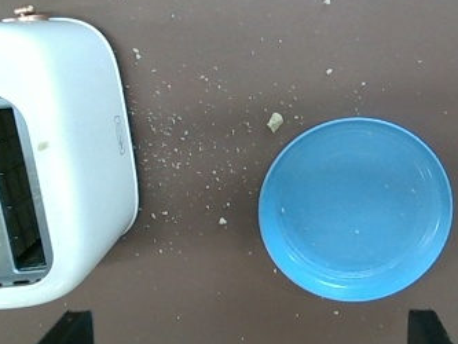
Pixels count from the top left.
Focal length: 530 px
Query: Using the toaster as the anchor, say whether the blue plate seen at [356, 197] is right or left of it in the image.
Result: Right
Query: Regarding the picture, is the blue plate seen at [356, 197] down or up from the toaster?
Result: Down
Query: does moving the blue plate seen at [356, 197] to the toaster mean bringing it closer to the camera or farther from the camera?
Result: Closer
